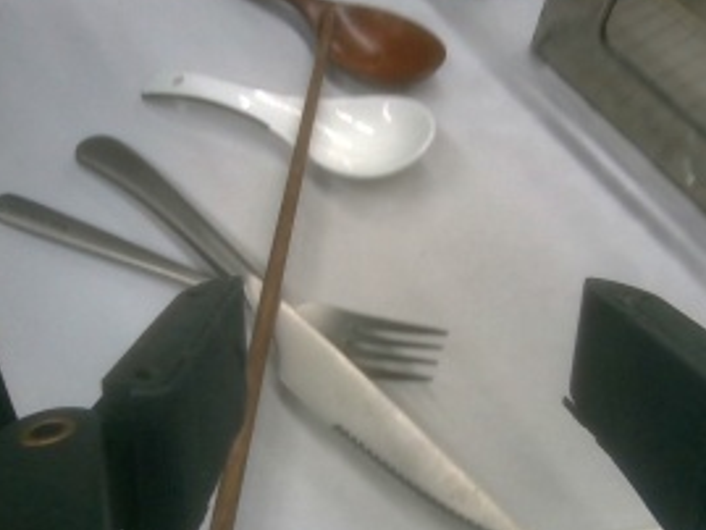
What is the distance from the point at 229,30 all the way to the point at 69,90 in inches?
3.10

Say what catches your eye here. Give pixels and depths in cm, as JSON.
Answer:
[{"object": "metal fork", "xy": [389, 342], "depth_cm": 20.6}, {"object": "brown wooden spoon", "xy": [381, 38], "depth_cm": 25.2}, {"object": "white ceramic spoon", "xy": [342, 124], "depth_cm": 23.6}, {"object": "serrated knife", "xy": [381, 421], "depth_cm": 18.6}]

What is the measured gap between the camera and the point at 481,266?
0.220 metres

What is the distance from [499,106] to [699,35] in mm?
82

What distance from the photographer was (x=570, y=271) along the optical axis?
21.9 centimetres

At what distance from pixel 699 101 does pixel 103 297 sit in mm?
230

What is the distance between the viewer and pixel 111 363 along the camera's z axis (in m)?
0.204

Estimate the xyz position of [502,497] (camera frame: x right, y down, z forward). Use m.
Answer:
(0.049, 0.076, 0.184)

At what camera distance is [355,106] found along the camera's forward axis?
240 mm

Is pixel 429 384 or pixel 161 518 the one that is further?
pixel 429 384

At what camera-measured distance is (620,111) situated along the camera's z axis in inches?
9.36

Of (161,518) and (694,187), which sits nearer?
(161,518)

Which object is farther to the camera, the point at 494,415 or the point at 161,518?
the point at 494,415

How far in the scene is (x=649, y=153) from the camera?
0.770 ft

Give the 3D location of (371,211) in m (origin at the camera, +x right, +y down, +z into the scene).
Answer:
(0.008, -0.022, 0.232)

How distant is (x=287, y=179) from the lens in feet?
0.741

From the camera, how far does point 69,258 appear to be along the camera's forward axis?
223 mm

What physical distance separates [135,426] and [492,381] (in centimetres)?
15.5
